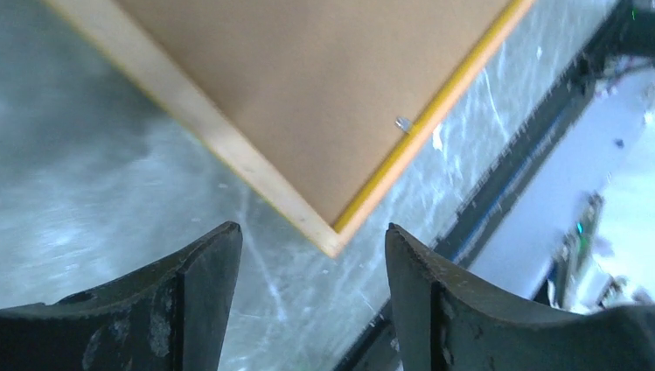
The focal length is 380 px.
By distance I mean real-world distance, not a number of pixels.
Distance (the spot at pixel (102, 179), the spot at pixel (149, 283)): 4.0 in
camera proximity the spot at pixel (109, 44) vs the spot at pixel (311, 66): The spot at pixel (109, 44)
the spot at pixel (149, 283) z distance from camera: 3.3 in
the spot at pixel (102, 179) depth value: 6.4 in
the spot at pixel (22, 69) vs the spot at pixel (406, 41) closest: The spot at pixel (22, 69)
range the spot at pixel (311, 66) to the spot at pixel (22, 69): 4.9 in
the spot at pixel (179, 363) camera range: 3.4 in
